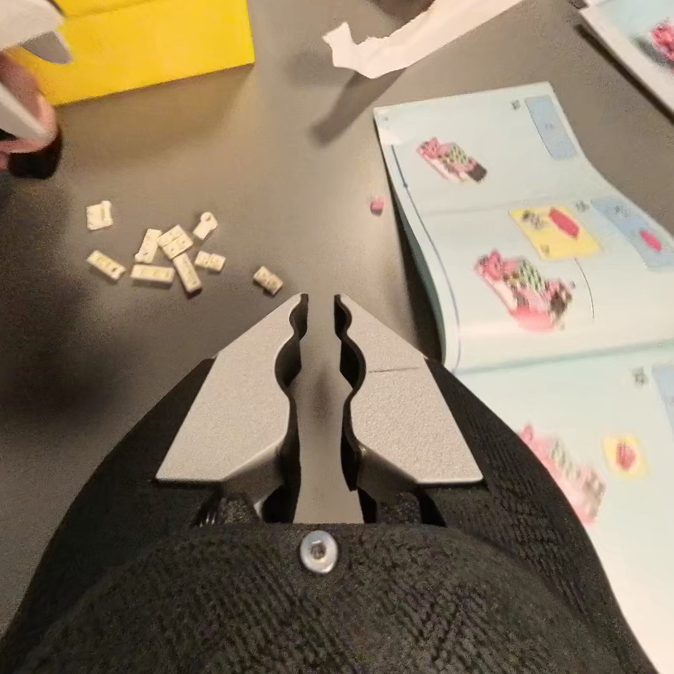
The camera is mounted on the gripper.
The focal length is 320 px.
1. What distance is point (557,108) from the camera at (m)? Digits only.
0.223
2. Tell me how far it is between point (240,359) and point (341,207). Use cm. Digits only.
14.4
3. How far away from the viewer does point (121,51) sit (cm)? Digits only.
20.4
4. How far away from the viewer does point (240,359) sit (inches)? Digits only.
3.7
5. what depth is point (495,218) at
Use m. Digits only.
0.185
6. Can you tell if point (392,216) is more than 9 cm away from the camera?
yep
